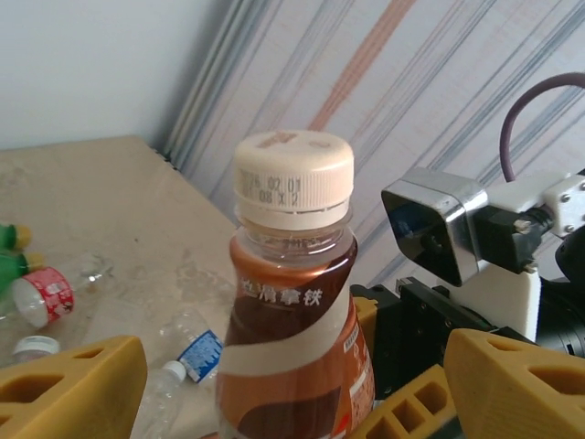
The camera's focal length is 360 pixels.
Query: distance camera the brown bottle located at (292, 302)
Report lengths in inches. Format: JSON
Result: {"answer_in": 3.7}
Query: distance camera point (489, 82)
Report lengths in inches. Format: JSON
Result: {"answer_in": 22.4}
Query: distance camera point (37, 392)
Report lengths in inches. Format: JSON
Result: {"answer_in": 2.8}
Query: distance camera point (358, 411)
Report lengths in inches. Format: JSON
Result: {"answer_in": 4.6}
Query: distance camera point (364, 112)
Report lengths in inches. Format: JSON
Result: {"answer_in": 26.1}
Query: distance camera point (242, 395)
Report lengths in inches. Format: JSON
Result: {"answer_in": 4.4}
